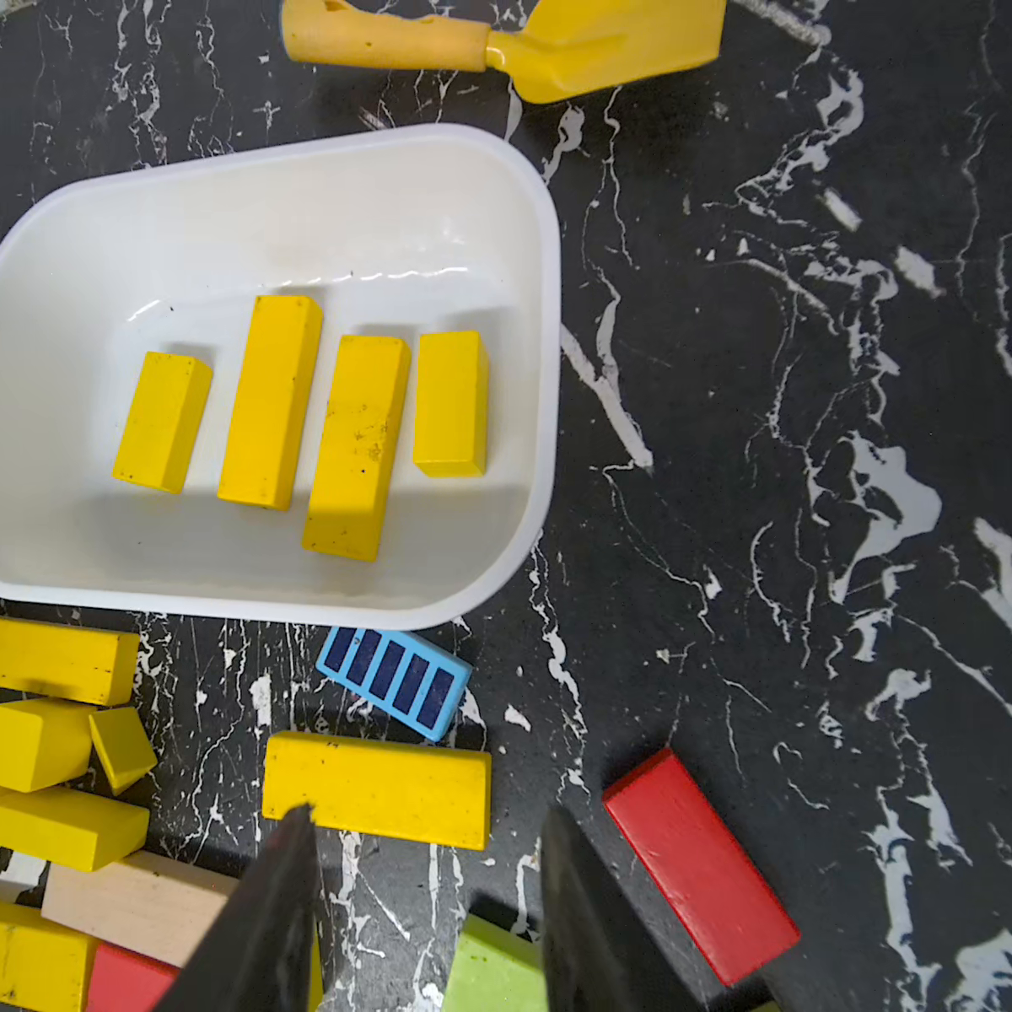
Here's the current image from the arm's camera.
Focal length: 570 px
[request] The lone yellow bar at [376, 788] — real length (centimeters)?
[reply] That's around 9.0 cm.
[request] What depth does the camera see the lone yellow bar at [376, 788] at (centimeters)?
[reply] Looks like 21.7 cm.
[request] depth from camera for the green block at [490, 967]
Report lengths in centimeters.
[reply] I'd say 19.7 cm.
